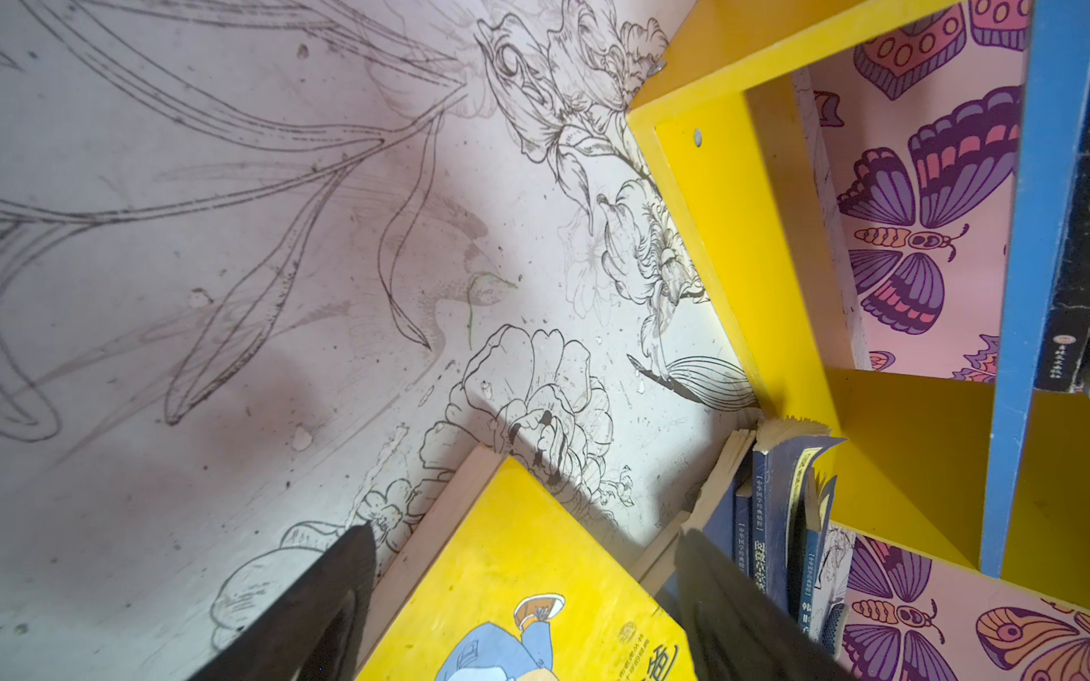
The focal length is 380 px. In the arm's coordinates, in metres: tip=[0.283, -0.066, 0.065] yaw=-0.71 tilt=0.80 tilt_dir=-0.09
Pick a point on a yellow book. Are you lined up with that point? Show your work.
Yellow book: pixel (524, 604)
Spot straight below the gripper: (415, 477)
Gap right in the image ≈ 0.033 m
Gap up in the image ≈ -0.047 m
Image right, in the arm's axes = (cos(yaw), sin(yaw)) = (cos(-0.71), sin(-0.71)) = (0.758, -0.652)
Image up, in the arm's axes = (-sin(yaw), cos(yaw)) = (0.652, 0.758)
Move = gap right · image right + gap up · image up = 0.033 · (0.758, -0.652) + (-0.047) · (0.652, 0.758) = (-0.006, -0.057) m
Target = tip + move = (0.283, -0.066) + (-0.006, -0.057) = (0.277, -0.123) m
Length of the move = √((-0.006)² + (-0.057)²) = 0.057 m
Lined up (within 0.02 m)? 0.057 ≥ 0.02, so no
